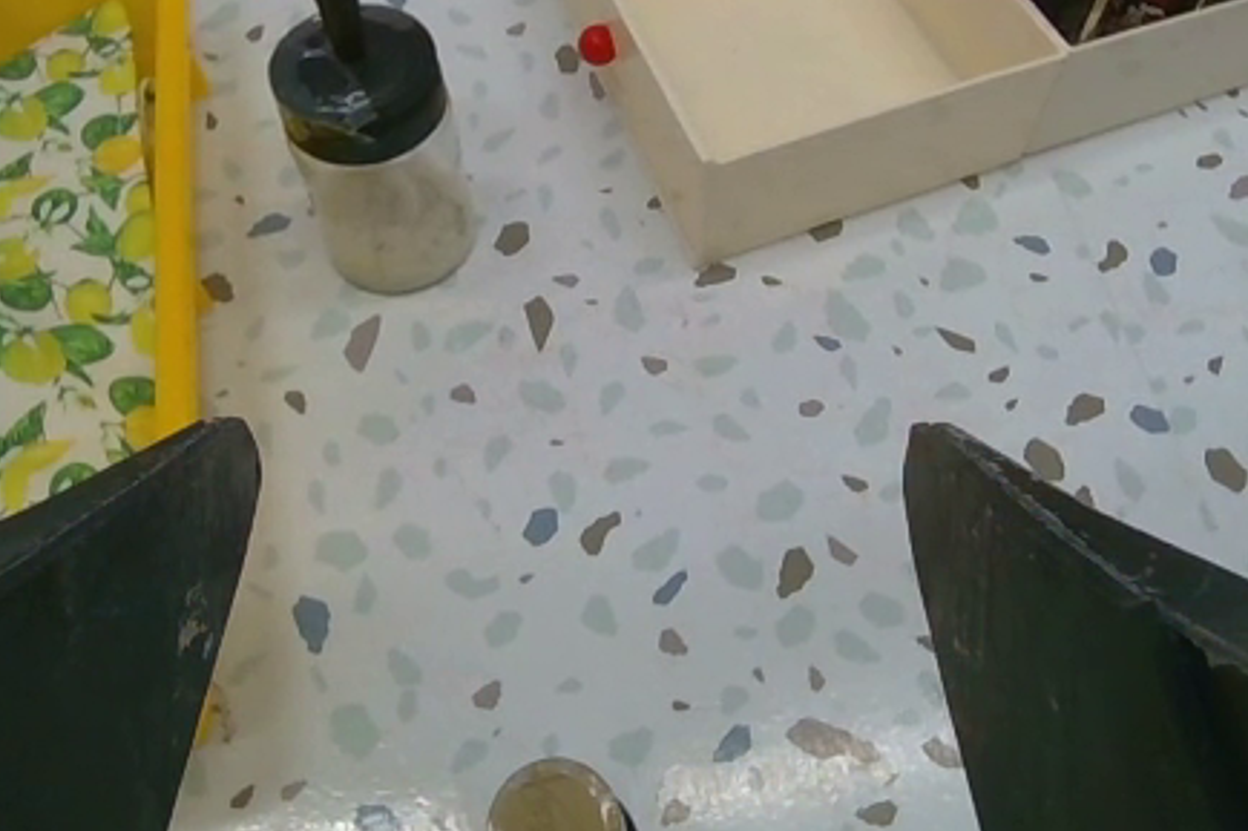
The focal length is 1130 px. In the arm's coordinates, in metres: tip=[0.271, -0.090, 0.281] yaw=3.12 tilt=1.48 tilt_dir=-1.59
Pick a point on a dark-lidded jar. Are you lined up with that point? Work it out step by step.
Dark-lidded jar: pixel (355, 76)
Spot straight below the gripper: (618, 829)
Offset right in the picture ≈ -0.094 m
Offset up in the picture ≈ 0.226 m
Picture right, in the arm's axes = (cos(yaw), sin(yaw)) = (cos(3.12), sin(3.12)) = (-1.000, 0.022)
Picture up, in the arm's axes = (-sin(yaw), cos(yaw)) = (-0.022, -1.000)
Move = offset right × picture right + offset up × picture up = -0.094 × (-1.000, 0.022) + 0.226 × (-0.022, -1.000) = (0.089, -0.228) m
Target = tip + move = (0.271, -0.090) + (0.089, -0.228) = (0.360, -0.318) m
Length of the move = √(0.089² + (-0.228)²) = 0.245 m
Lined up (within 0.02 m)? 0.245 ≥ 0.02, so no
